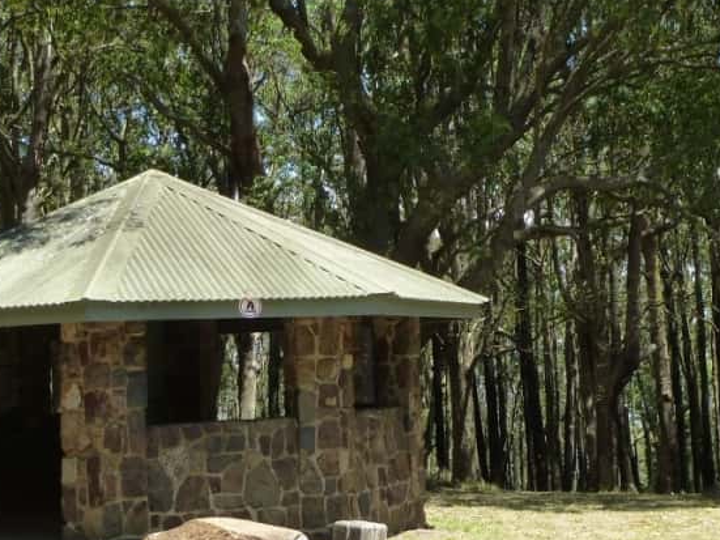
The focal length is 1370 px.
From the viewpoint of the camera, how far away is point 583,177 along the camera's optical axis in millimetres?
20747

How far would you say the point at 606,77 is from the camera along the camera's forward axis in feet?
64.3

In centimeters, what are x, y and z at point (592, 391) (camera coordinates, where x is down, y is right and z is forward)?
(264, 506, 2981)

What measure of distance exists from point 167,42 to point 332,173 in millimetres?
3725

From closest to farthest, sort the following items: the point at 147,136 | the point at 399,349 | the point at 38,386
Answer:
the point at 399,349 < the point at 38,386 < the point at 147,136

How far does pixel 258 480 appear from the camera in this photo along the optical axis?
13.3m

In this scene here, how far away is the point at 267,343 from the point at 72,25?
1545cm

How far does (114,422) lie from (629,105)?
11.3 metres

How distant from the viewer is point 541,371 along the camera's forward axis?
48.2m

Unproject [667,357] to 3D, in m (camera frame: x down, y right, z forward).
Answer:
(1.83, 6.42, 28.59)

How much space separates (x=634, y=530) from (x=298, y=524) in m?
4.41

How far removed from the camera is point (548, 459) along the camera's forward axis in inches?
1369

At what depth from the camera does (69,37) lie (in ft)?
74.8

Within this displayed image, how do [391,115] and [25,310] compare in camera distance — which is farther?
[391,115]

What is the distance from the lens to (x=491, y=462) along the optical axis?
3417 cm

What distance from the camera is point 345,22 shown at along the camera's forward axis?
2126 centimetres

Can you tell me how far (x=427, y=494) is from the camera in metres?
21.7

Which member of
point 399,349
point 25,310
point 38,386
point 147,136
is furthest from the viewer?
point 147,136

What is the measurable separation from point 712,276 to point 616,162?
195 inches

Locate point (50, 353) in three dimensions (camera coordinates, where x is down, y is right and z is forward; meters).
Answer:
(1.16, -4.31, 19.18)

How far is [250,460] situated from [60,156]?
52.8ft

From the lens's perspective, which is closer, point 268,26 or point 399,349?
point 399,349

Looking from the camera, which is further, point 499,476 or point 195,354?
point 499,476
